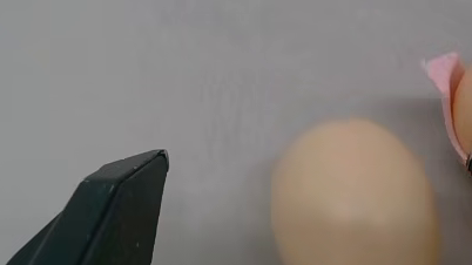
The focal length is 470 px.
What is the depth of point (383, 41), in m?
0.162
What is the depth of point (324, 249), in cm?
9.4
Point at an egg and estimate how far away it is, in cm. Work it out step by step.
Pixel: (355, 219)
Endpoints: (274, 237), (435, 210)
Span in pixels = sqrt((435 - 274)^2 + (237 - 210)^2) = 163 px
Real span ≈ 3.5 cm
Distance from the camera = focal length * real span / span in pixels = 470 * 3.5 / 163 = 10.1 cm
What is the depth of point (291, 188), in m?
0.100
